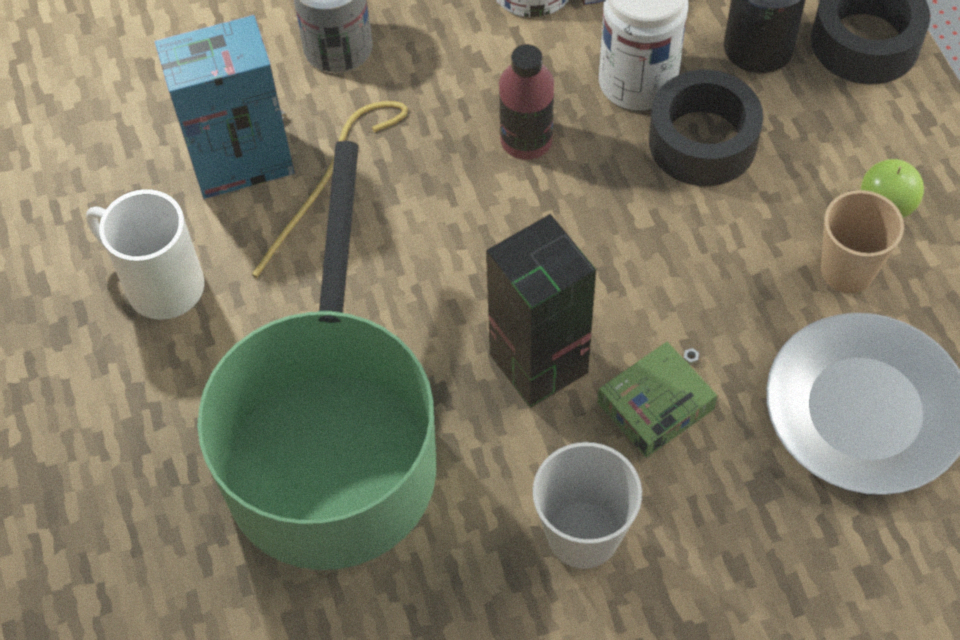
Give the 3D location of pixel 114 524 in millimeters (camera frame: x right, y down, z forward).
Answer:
(-328, 184, 1387)

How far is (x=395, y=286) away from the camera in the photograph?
1.503m

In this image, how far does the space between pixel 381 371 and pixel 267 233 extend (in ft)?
0.708

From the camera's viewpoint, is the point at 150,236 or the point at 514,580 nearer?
the point at 514,580

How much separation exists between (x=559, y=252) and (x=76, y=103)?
0.614 m

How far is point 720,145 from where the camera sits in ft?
4.982

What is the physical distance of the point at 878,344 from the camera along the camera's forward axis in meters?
1.448

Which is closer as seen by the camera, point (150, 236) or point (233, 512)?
point (233, 512)

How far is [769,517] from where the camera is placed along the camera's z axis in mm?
1376

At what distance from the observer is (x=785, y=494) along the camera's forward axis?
1.386 metres

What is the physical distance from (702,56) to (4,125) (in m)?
0.736

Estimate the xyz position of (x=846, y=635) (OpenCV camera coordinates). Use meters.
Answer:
(0.313, 0.270, 1.321)

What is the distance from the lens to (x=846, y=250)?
141.2cm

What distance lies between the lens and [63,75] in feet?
5.389

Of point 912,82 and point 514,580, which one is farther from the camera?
point 912,82

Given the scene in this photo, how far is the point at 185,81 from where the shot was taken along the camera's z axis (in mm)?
1412

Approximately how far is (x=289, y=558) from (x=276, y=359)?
181 millimetres
